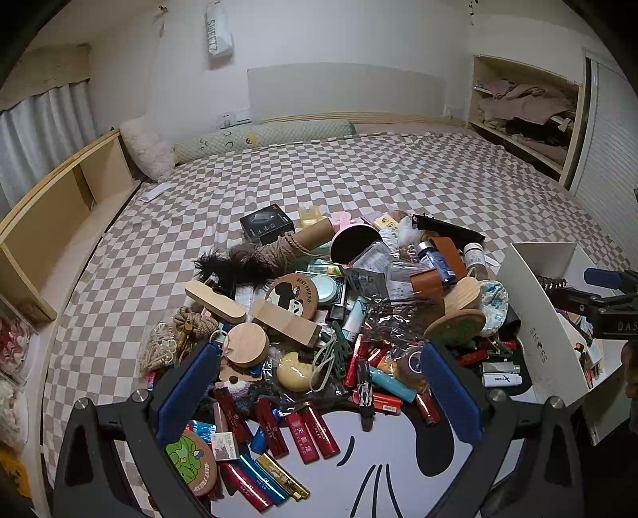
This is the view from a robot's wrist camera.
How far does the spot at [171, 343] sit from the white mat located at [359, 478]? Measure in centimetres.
Best guess: 33.5 cm.
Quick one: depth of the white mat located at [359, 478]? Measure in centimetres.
Somewhere near 21.8 cm.
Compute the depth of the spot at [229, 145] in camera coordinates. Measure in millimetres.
It's 986 mm away.
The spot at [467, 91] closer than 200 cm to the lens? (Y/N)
Y
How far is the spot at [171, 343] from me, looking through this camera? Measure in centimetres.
Depth: 32.9 cm.
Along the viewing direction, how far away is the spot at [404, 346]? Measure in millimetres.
I'd estimate 310 mm.
